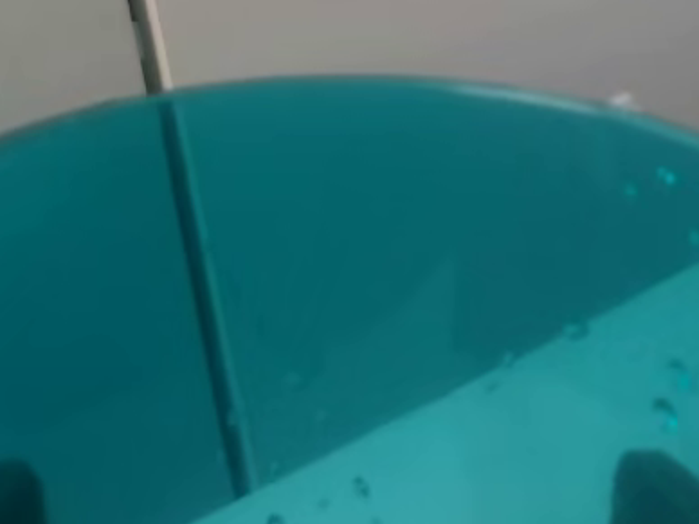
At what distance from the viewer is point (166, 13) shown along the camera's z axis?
1.089 feet

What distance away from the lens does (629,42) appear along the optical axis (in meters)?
0.413

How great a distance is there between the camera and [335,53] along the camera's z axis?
36.4cm

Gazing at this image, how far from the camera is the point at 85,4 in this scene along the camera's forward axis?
0.319 meters

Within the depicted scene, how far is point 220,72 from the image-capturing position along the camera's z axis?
1.144 feet

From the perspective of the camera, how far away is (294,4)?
0.349 m

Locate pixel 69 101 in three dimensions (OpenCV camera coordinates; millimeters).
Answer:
(-86, -49, 329)

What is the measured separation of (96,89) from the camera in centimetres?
33.4

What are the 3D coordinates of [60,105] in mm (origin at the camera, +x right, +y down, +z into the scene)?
(-88, -48, 328)

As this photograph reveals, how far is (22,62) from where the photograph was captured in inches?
12.61

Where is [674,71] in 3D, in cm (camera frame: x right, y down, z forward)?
(12.3, -7.3, 42.8)

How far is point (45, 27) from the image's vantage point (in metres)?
0.318
